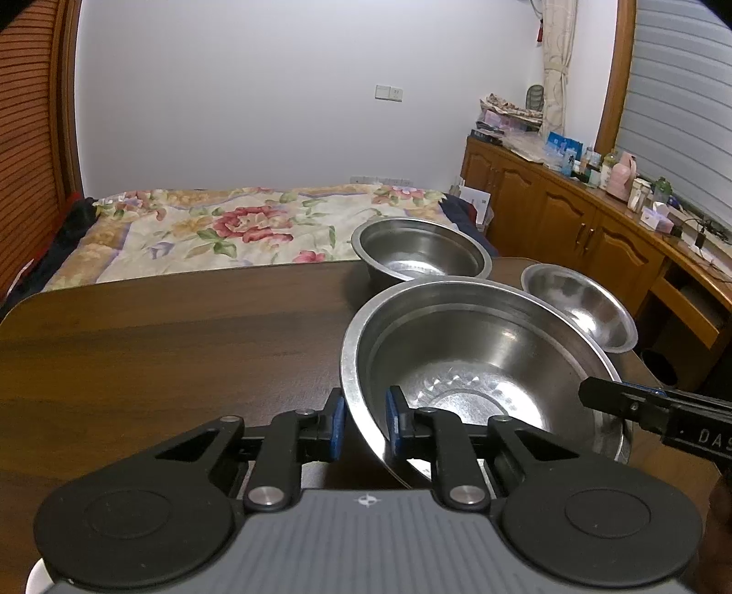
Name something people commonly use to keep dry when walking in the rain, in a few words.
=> An umbrella
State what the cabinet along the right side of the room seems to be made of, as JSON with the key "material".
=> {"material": "wood"}
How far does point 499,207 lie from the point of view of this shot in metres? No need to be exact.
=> Around 1.81m.
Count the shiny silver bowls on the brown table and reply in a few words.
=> Three bowls
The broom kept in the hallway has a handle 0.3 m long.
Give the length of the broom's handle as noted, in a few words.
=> 0.3 m
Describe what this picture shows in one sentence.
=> A black gripper reaches over a brown table holding shiny metal bowls, with a floral-covered surface and a cluttered cabinet in the background.
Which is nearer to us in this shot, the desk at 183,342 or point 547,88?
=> The desk at 183,342.
